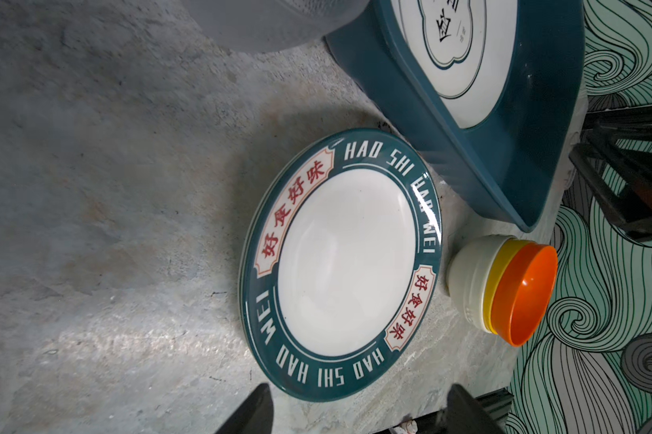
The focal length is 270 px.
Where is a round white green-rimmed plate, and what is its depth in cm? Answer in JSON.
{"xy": [342, 257], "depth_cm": 22.2}
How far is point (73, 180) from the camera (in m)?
0.118
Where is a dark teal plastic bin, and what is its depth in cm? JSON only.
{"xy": [495, 160], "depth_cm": 37.9}
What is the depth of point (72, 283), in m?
0.124
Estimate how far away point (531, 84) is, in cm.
38.2
